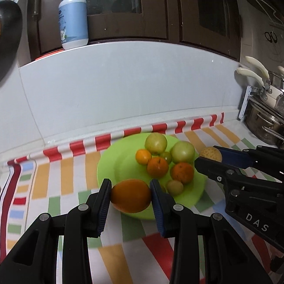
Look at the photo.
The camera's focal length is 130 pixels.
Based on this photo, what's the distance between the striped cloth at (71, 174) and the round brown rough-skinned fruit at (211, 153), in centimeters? About 26.9cm.
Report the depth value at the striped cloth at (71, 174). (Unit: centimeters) 25.7cm.
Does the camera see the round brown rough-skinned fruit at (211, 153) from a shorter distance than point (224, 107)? yes
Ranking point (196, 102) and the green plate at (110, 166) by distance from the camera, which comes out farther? It would be point (196, 102).
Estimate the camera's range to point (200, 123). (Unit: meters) Point (200, 123) sits about 0.394m away.
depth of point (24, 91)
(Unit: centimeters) Around 18.5cm.
